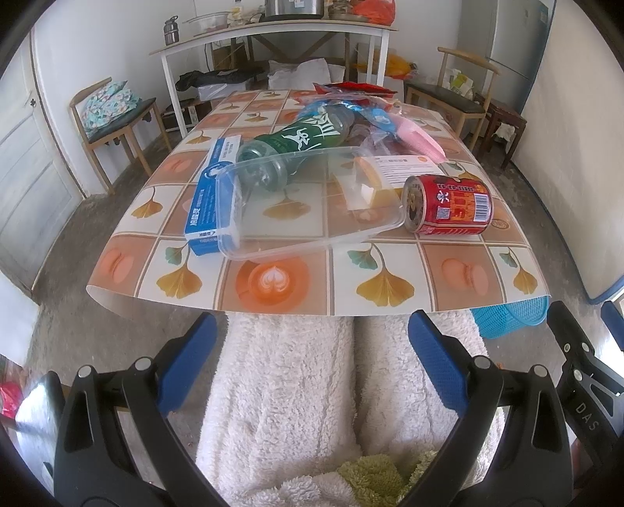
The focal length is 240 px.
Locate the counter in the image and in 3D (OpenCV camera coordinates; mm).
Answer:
(449,280), at (121, 28, 189)

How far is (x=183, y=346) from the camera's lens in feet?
0.246

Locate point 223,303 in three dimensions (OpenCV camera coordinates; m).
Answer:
(-0.073, 0.044, 0.181)

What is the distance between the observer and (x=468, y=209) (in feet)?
0.657

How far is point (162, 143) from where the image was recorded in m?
1.437

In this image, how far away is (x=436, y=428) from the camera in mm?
151

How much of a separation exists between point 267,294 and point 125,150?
175.8cm

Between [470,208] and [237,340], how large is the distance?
0.846 feet

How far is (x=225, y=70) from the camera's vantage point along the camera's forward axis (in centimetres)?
111.4

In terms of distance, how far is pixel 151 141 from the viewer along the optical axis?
4.684 ft

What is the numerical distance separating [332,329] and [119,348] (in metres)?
0.824

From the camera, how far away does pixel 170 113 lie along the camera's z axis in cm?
138.5

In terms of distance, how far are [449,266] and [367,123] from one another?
0.248 metres

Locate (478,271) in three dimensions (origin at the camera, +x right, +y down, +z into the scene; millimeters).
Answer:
(161, 22, 193)

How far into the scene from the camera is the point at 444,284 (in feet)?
0.612

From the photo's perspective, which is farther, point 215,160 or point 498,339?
point 498,339

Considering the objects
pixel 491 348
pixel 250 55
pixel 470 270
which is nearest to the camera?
pixel 470 270

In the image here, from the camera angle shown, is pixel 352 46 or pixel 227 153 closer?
pixel 227 153
